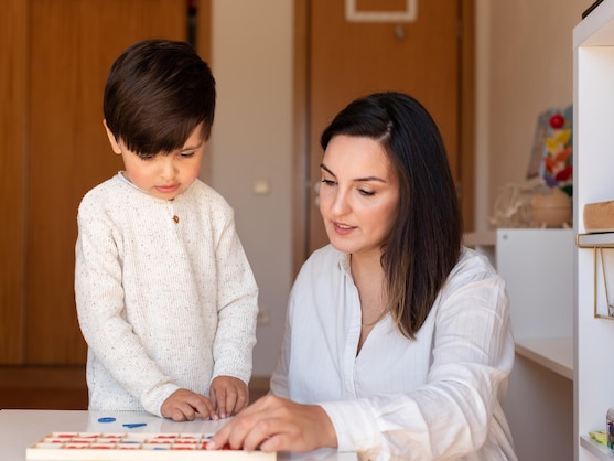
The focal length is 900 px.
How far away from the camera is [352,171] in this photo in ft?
4.43

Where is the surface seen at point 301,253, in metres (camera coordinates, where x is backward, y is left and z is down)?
(-4.90, 0.03, 0.12)

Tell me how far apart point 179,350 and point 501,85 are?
3.27 meters

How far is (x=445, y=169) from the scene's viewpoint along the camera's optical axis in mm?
1388

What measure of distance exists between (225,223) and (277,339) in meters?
3.42

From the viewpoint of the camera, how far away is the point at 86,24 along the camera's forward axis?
4.88 m

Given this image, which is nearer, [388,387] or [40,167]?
[388,387]

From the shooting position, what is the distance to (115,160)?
4.90 m

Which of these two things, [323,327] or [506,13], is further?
[506,13]

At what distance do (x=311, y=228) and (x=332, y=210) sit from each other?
3.54 meters

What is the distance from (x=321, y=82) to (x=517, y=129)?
4.12 ft

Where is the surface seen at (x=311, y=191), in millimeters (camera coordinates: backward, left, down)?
(-4880, -24, -211)

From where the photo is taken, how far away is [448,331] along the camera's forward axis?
4.08ft

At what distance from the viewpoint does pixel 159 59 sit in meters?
1.43

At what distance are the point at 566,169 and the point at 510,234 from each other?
418 mm

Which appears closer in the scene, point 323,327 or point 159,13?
point 323,327

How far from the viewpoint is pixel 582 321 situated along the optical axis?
1.60 m

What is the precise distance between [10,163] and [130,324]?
380 cm

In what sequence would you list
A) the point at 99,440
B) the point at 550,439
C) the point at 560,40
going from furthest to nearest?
the point at 560,40
the point at 550,439
the point at 99,440

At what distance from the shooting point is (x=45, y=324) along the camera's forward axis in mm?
4959

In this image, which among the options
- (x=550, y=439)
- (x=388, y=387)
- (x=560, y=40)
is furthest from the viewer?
(x=560, y=40)

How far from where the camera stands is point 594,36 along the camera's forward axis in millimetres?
1535

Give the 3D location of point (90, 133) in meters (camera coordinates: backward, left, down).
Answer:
(-4.91, 1.18, -0.53)
